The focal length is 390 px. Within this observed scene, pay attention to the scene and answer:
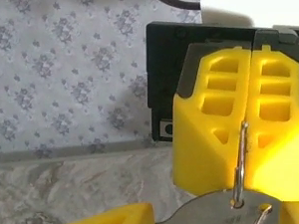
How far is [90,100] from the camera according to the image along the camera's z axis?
2.638ft

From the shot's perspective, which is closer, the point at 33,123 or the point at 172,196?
the point at 172,196

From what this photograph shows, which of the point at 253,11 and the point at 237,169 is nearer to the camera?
the point at 237,169

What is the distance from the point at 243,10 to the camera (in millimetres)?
183

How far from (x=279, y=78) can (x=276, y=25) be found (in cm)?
5.8

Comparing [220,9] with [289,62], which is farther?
[220,9]

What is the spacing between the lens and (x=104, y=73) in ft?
2.529

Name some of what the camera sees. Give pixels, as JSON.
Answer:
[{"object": "keyring", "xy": [241, 155]}]

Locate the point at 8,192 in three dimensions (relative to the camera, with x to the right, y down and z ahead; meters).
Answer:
(-0.239, 0.137, 0.728)

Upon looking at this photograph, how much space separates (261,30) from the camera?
0.536 ft

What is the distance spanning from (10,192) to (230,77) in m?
0.661

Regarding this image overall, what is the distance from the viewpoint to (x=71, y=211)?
2.136 feet

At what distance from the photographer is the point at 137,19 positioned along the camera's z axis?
707mm

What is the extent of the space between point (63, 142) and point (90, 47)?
230mm

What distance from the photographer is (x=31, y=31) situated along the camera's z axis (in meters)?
0.746

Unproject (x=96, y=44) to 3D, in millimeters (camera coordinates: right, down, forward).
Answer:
(-97, -127, 742)

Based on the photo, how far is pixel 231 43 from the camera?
16.3 cm

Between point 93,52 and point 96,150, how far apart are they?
8.66 inches
